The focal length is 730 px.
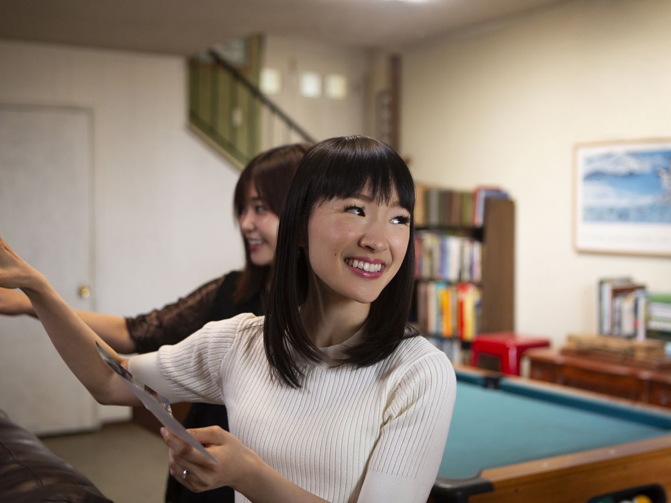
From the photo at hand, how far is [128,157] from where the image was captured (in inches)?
208

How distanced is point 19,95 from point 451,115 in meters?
3.08

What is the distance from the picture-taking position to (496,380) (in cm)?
320

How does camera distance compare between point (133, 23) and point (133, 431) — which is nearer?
point (133, 23)

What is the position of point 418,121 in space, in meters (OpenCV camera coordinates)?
(0.66, -1.04, 5.91)

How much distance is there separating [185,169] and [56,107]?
0.99m

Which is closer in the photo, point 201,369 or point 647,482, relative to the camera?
point 201,369

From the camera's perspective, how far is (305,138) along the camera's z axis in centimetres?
578

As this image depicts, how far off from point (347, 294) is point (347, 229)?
0.33ft

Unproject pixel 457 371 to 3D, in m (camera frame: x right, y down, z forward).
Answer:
(0.56, 0.56, 3.41)

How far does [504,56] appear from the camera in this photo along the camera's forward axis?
5.06 metres

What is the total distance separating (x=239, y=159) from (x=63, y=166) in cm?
128

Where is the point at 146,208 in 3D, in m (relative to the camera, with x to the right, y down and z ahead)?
(-1.38, -0.31, 5.35)

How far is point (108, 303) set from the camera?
207 inches

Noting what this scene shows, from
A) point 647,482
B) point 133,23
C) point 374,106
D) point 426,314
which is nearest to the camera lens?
point 647,482

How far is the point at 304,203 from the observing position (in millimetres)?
1183

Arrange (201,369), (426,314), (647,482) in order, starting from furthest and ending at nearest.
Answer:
(426,314) > (647,482) > (201,369)

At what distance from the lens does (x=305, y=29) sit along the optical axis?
5.11m

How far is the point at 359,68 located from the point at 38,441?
5.77 metres

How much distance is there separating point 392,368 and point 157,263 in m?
4.48

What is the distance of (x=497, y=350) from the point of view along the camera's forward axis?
452 cm

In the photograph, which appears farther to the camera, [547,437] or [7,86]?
[7,86]

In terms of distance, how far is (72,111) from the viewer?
510 centimetres
